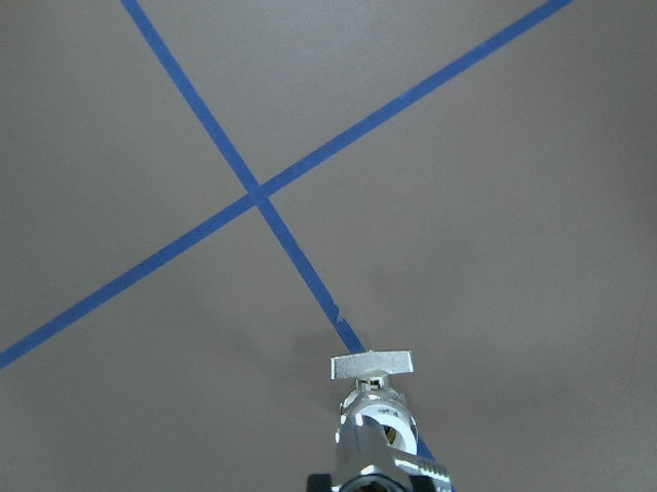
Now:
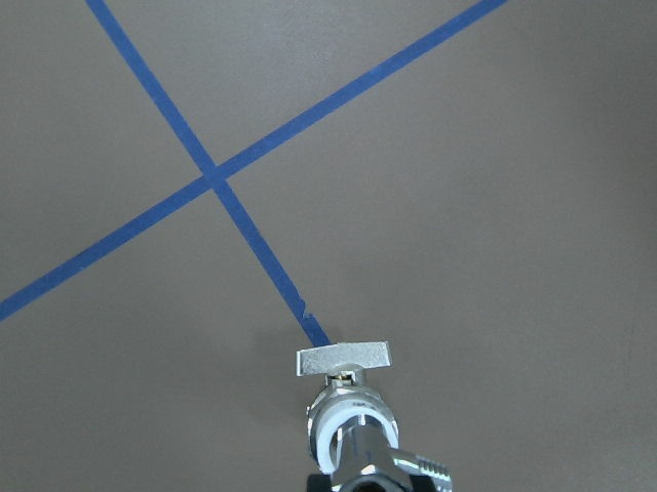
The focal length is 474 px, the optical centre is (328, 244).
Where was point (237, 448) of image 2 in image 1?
[280, 434]
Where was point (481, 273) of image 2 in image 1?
[499, 284]
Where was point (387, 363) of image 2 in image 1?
[410, 369]
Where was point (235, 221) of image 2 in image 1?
[277, 235]
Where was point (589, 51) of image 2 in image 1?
[608, 76]
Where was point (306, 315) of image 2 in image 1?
[340, 319]
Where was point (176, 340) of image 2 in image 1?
[225, 340]
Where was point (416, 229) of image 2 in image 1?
[440, 243]
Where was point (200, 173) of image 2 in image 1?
[245, 192]
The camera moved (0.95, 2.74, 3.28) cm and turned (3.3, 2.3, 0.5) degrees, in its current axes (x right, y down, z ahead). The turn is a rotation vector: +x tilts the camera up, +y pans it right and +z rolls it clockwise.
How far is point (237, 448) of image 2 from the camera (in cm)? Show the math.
In image 1: (280, 434)
Lens distortion: small
Corrected for the turn = (280, 434) rotated by (-3.3, -2.3, -0.5) degrees = (261, 468)
Parallax in x = 261 - 237 = 24 px
Pixels from centre = 261 - 328 = -67 px
Depth = (focal length * move right - pixels from centre * move ahead) / parallax = (474 * 0.95 - (-67) * 3.28) / 24 = (450.3 - (-219.76)) / 24 = 670.06 / 24 = 27.9 cm
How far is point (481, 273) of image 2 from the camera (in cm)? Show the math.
In image 1: (499, 284)
Lens distortion: small
Corrected for the turn = (499, 284) rotated by (-3.3, -2.3, -0.5) degrees = (479, 310)
Parallax in y = 310 - 273 = 37 px
Pixels from centre = 310 - 244 = 66 px
Depth = (focal length * move down - pixels from centre * move ahead) / parallax = (474 * 2.74 - 66 * 3.28) / 37 = (1298.76 - 216.48) / 37 = 1082.28 / 37 = 29.3 cm
